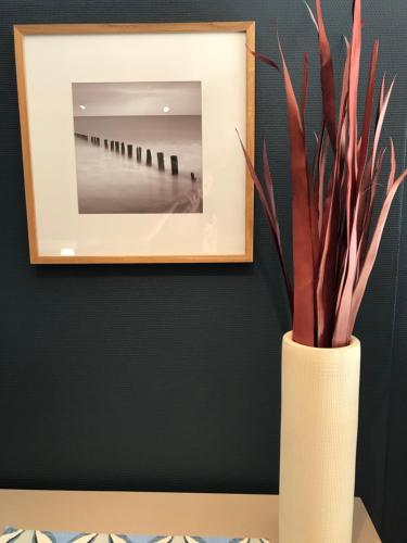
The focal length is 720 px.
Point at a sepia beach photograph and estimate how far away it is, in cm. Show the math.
Pixel: (138, 147)
Endpoints: (118, 83), (159, 212)
Span in pixels = √((159 − 118)² + (212 − 83)²) = 135 px
Physical span ≈ 29.0 cm
Depth = focal length × physical span ÷ span in pixels = 720 × 29.0 ÷ 135 = 154.7 cm
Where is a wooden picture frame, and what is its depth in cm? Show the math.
Pixel: (38, 151)
Endpoints: (38, 25), (218, 262)
Span in pixels = √((218 − 38)² + (262 − 25)²) = 298 px
Physical span ≈ 63.7 cm
Depth = focal length × physical span ÷ span in pixels = 720 × 63.7 ÷ 298 = 153.9 cm
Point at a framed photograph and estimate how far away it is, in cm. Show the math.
Pixel: (138, 141)
Endpoints: (107, 24), (166, 261)
Span in pixels = √((166 − 107)² + (261 − 24)²) = 244 px
Physical span ≈ 52.3 cm
Depth = focal length × physical span ÷ span in pixels = 720 × 52.3 ÷ 244 = 154.3 cm
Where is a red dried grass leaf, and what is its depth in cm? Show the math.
Pixel: (300, 221)
Endpoints: (278, 40), (306, 344)
Span in pixels = √((306 − 278)² + (344 − 40)²) = 305 px
Physical span ≈ 56.0 cm
Depth = focal length × physical span ÷ span in pixels = 720 × 56.0 ÷ 305 = 132.2 cm
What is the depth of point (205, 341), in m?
1.615
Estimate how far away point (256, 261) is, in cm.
158.1
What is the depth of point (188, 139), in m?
1.527
